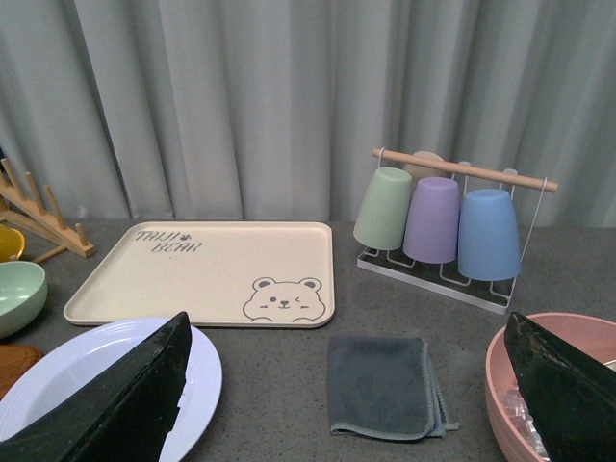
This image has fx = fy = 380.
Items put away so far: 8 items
depth from camera for the pale curtain located at (241,96)
Relative to the camera, the pale curtain located at (241,96) sits at a depth of 66.0 centimetres.
Please give distance of the pale curtain located at (241,96) from point (220,422).
Taking depth into account, the pale curtain located at (241,96) and point (220,422) are 50.8 centimetres apart.
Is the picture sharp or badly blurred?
Mostly sharp and clear
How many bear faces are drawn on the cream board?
Just one
depth from camera for point (93,269)
Seen from the camera, point (93,269) lies at a depth of 63.9 centimetres.
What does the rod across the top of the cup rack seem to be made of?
It seems to be made of wood.
Using depth, how far is point (583,427) from point (93,269)?
The direct distance between point (583,427) and point (93,269) works out to 70.0 centimetres.
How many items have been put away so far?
So far, 8 items have been put away.
